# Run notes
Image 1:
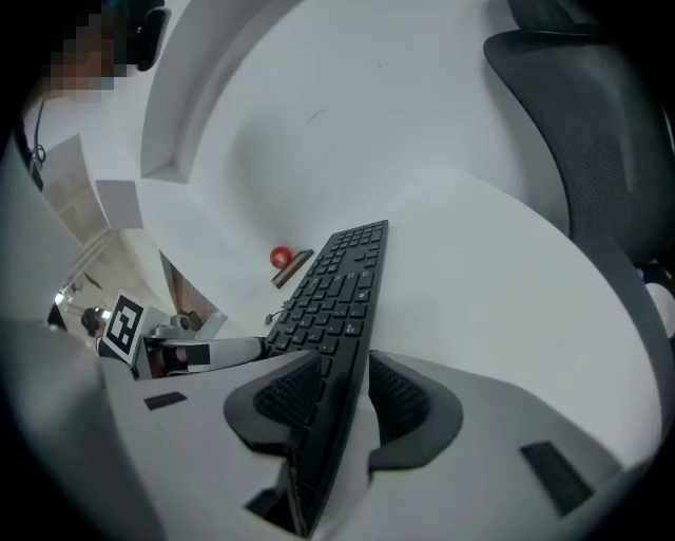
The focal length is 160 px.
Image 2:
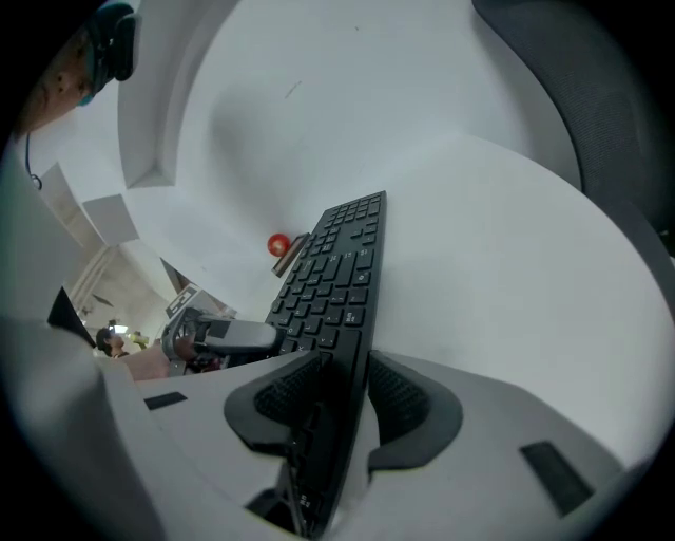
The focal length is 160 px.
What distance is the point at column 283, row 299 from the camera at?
I'd estimate 15.8 centimeters.
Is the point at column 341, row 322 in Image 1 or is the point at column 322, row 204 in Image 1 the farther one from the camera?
I'd go with the point at column 322, row 204 in Image 1.
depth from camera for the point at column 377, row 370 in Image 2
Around 9.3 centimeters.
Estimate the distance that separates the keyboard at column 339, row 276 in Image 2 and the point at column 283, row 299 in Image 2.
Roughly 6.4 centimeters.
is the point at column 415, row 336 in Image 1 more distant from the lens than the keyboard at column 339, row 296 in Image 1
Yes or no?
No
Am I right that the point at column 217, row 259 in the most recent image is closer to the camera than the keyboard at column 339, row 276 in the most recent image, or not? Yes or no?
No
